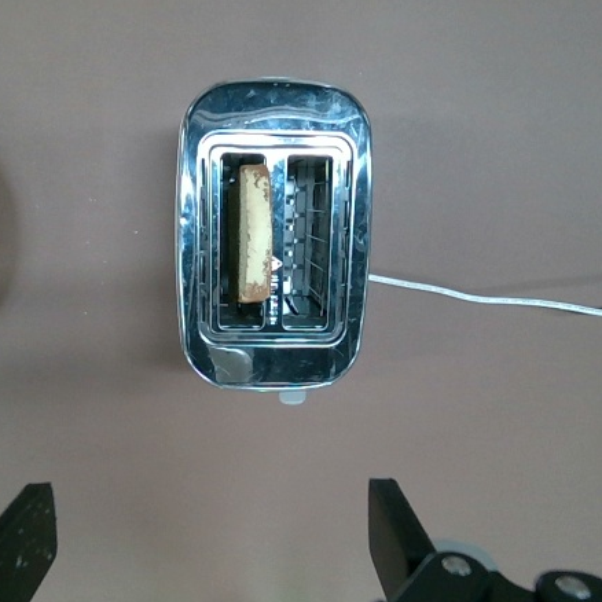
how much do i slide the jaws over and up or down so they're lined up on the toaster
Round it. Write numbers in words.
Three centimetres right, eight centimetres up.

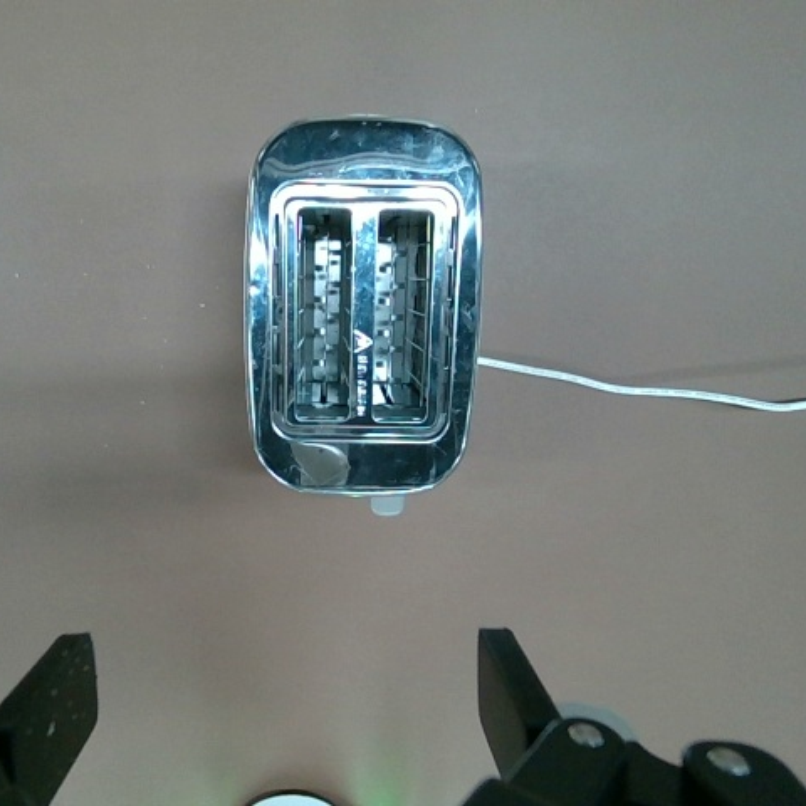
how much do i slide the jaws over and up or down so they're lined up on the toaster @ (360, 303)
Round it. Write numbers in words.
Three centimetres right, ten centimetres up.

